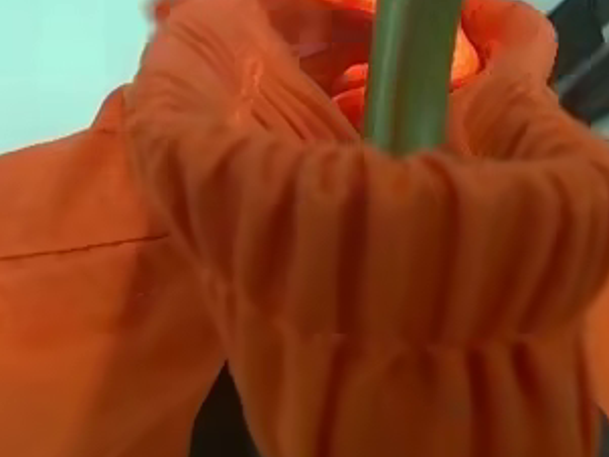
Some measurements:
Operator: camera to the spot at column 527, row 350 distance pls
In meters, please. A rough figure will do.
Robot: 0.07
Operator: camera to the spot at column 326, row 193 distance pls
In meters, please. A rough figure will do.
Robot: 0.07
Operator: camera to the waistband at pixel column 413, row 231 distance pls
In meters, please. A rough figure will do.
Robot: 0.07
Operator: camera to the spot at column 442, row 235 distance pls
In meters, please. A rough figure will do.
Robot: 0.07
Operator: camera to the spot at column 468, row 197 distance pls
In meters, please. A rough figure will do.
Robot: 0.07
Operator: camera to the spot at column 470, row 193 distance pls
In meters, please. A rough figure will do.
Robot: 0.07
